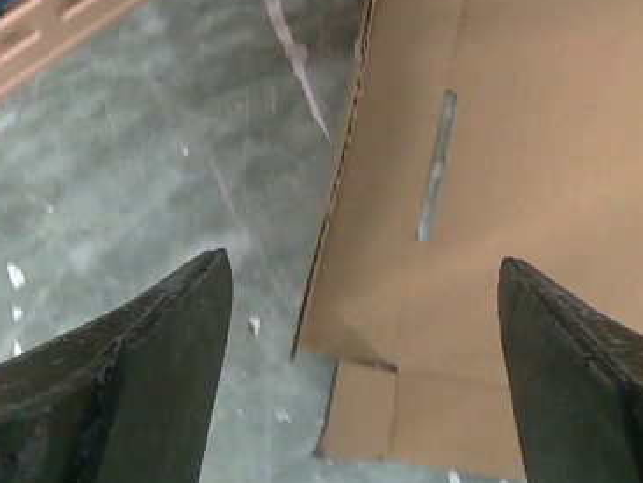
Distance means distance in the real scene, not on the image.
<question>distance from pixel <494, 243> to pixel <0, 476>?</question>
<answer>It comes to 18.1 cm.</answer>
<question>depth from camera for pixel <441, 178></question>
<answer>22.2 cm from the camera.</answer>
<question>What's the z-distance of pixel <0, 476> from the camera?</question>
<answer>It's roughly 6.9 cm from the lens.</answer>
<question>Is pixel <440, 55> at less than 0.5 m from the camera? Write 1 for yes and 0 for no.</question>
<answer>1</answer>
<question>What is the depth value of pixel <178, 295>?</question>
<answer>I'd estimate 12.4 cm.</answer>
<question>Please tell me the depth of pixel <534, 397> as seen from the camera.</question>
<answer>Depth: 12.0 cm.</answer>
